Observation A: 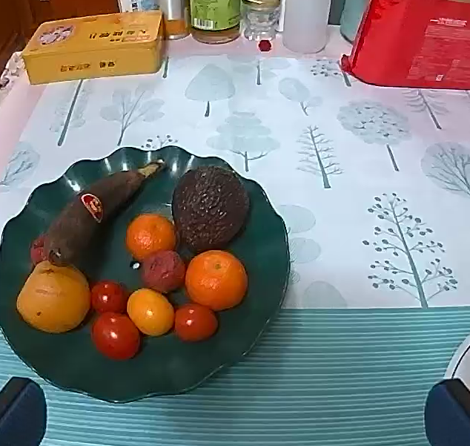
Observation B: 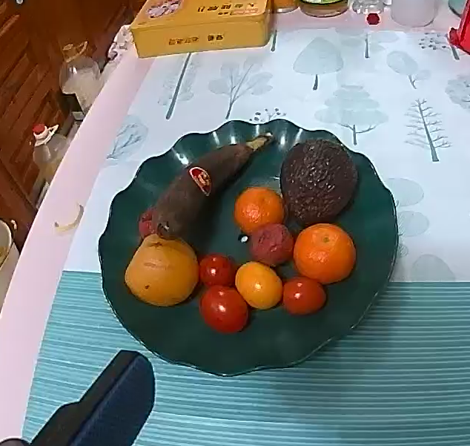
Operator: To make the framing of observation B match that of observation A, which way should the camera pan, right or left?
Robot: Right.
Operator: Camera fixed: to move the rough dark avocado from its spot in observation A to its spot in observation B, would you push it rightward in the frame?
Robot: Yes.
